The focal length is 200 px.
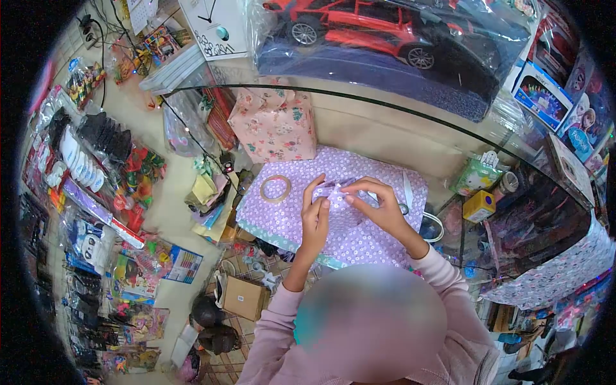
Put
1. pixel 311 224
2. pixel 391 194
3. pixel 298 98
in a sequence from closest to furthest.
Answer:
1. pixel 391 194
2. pixel 311 224
3. pixel 298 98

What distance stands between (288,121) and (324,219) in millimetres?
261

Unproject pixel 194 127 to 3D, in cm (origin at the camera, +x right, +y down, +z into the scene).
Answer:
(-44.9, -22.5, 56.9)

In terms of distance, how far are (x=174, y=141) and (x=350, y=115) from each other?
662mm

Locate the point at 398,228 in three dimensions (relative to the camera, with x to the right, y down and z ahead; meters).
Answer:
(0.134, 0.066, 0.317)

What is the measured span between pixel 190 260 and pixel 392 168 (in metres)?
1.323

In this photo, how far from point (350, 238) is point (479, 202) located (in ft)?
1.231

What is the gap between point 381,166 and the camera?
0.569 meters

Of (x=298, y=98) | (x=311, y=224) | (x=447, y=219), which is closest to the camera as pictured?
(x=311, y=224)

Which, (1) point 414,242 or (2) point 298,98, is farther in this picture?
(2) point 298,98

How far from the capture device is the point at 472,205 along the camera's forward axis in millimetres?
442

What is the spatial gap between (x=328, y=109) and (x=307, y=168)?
0.620 ft

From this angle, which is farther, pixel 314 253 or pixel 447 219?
pixel 447 219

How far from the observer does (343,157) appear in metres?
0.602

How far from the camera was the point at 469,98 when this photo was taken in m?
0.116

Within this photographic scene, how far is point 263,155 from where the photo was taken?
58.9 cm

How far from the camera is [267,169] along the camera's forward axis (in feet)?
2.017

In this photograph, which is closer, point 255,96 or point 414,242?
point 414,242

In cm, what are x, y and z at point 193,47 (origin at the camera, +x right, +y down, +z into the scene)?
(-21.9, -24.5, 21.5)

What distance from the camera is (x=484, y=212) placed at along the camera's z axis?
1.349 feet

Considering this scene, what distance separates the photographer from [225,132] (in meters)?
0.567

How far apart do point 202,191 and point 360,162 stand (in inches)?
33.82

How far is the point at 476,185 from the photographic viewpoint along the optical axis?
428 millimetres
